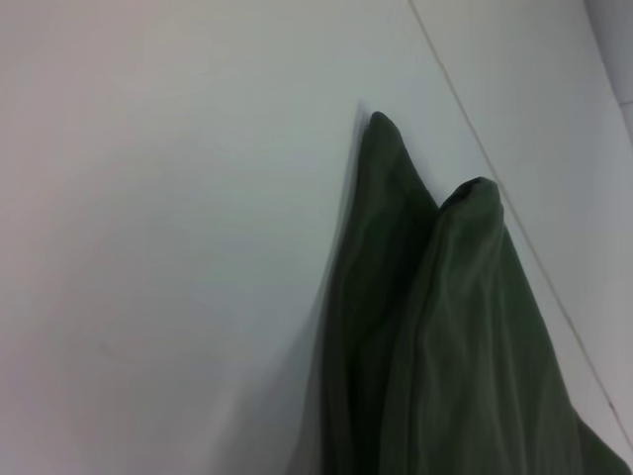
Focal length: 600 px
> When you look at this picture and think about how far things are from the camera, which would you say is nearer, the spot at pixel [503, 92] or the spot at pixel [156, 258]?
spot at pixel [156, 258]
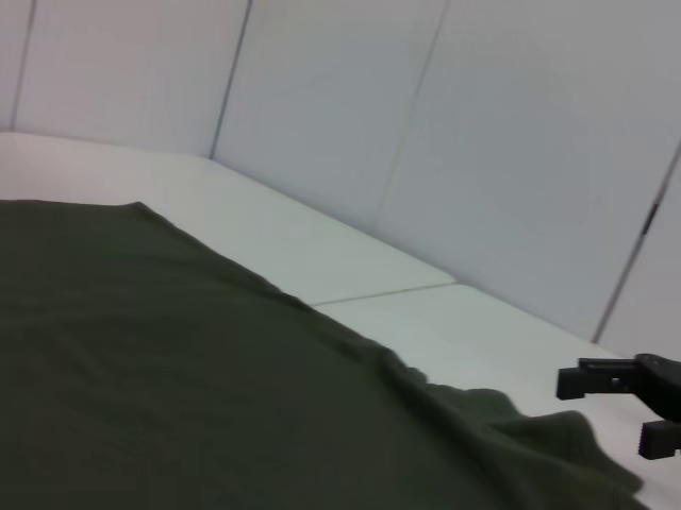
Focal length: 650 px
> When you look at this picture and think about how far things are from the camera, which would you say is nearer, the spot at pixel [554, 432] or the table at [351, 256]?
spot at pixel [554, 432]
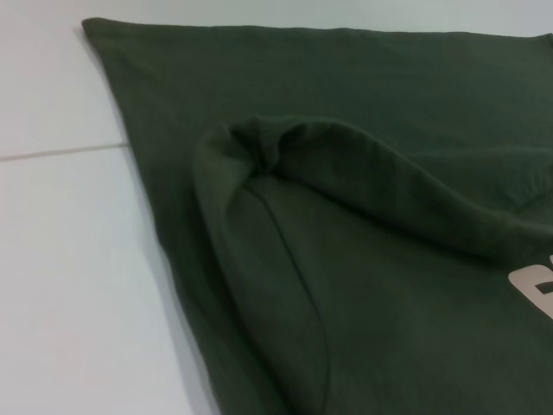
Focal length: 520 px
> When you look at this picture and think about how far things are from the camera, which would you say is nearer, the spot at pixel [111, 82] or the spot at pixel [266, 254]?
spot at pixel [266, 254]
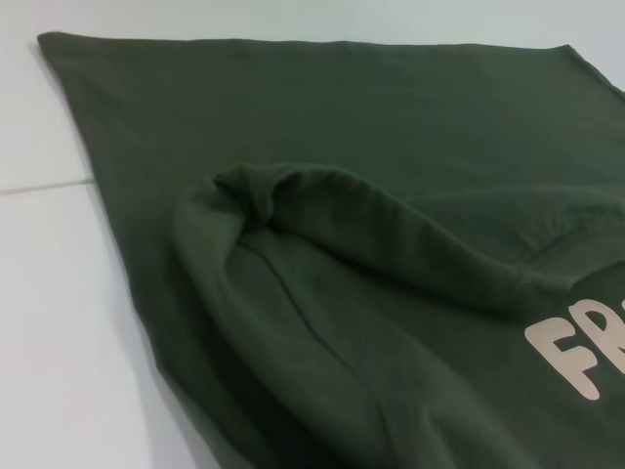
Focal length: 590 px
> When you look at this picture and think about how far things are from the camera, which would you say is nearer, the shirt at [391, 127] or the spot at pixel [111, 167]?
spot at pixel [111, 167]
